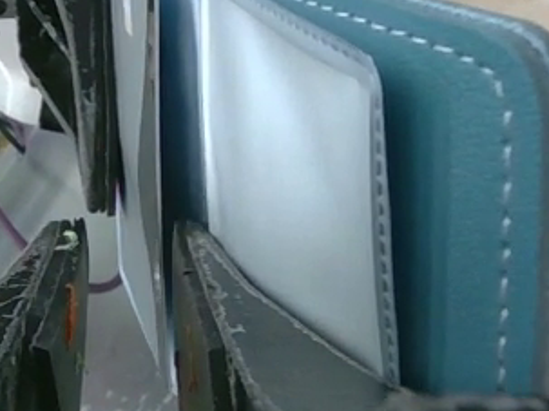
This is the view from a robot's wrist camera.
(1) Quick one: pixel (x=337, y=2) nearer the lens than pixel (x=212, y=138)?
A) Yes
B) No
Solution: A
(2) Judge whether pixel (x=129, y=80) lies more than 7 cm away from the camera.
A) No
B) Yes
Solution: B
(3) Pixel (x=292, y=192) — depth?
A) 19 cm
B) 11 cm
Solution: B
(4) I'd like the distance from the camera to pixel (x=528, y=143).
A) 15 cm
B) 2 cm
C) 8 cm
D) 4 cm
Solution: C
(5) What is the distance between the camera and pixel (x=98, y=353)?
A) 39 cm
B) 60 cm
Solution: B
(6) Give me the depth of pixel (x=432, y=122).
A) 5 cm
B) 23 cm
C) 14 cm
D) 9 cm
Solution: D
